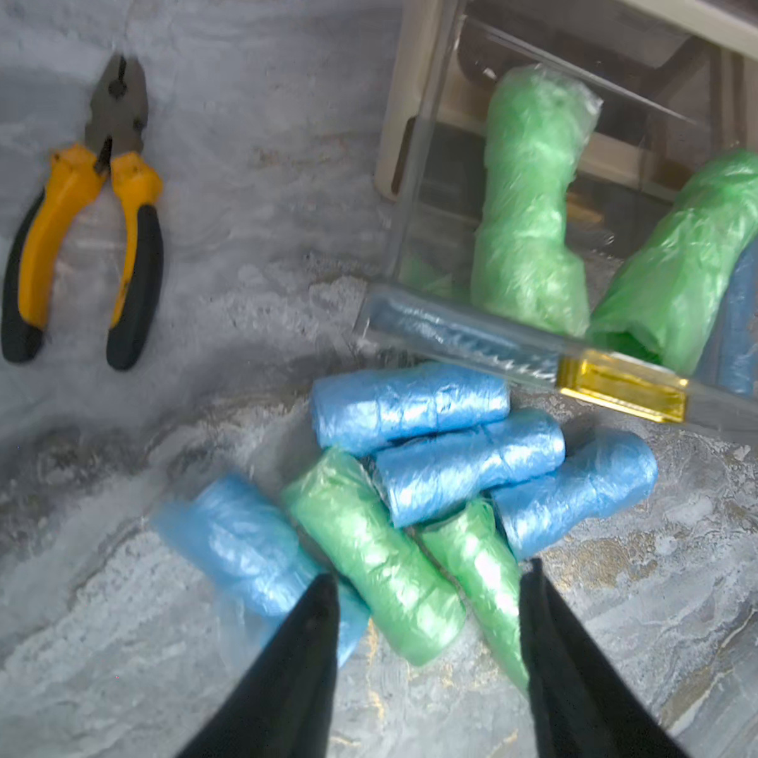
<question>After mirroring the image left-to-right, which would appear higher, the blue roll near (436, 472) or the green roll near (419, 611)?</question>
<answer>the blue roll</answer>
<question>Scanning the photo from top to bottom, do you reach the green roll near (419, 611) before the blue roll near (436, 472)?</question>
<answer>no</answer>
